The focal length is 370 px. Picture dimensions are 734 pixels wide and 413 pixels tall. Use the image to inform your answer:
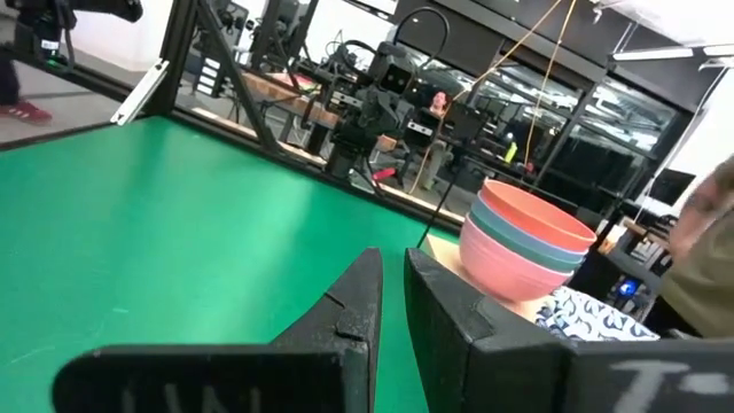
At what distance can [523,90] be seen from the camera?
480.0 centimetres

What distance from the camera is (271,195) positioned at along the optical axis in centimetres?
58.5

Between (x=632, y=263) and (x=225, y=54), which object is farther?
(x=632, y=263)

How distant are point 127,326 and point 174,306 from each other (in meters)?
0.038

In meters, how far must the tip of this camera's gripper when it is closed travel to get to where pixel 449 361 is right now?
0.043

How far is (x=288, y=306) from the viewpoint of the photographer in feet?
1.180

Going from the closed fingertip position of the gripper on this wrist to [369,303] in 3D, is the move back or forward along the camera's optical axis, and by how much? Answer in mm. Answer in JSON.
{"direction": "back", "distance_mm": 37}

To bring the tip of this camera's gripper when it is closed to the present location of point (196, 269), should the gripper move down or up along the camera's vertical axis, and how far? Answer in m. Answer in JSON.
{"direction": "down", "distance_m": 0.042}

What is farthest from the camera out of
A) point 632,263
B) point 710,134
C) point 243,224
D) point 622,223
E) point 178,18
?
point 710,134

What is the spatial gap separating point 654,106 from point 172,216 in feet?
19.169

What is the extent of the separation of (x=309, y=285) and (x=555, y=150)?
17.184ft

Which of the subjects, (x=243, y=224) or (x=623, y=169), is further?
(x=623, y=169)

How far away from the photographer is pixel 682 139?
455.6 cm

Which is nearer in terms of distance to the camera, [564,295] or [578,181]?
[564,295]

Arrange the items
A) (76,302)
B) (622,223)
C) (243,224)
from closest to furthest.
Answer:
1. (76,302)
2. (243,224)
3. (622,223)

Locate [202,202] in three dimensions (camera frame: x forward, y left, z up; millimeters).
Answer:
(475, 209, 4)

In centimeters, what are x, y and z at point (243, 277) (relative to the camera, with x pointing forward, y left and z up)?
(37.1, 12.2, -7.2)

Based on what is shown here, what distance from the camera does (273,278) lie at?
15.46 inches

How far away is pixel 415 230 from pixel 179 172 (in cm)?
42.0

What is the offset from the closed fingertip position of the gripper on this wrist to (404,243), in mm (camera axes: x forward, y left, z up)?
(525, -56, -46)

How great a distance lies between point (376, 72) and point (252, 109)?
0.826ft

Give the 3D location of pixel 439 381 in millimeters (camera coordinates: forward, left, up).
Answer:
(74, -15, -35)

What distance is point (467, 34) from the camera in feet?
15.250

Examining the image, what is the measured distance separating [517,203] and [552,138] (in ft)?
16.337

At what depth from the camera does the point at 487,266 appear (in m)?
0.445

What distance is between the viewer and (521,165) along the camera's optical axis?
4983mm

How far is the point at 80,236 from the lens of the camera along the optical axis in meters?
0.328
